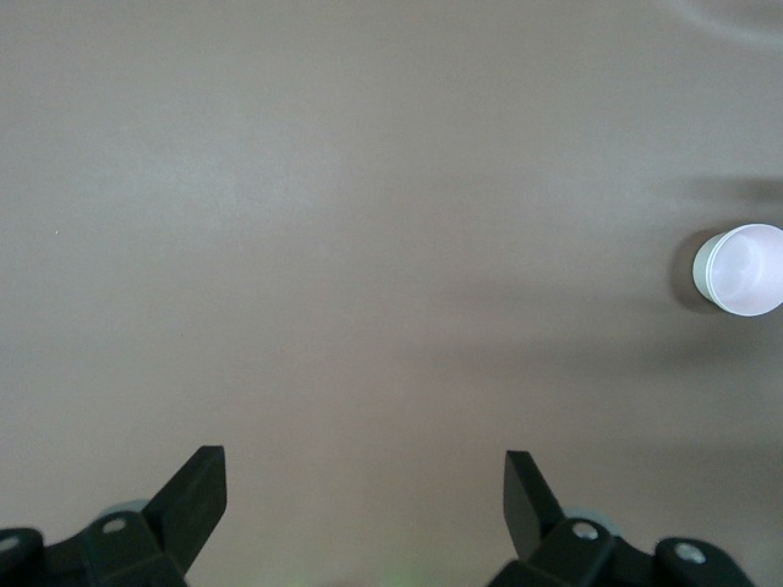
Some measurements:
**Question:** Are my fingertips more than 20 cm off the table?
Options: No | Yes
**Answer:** Yes

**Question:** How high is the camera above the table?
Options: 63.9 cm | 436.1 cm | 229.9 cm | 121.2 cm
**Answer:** 63.9 cm

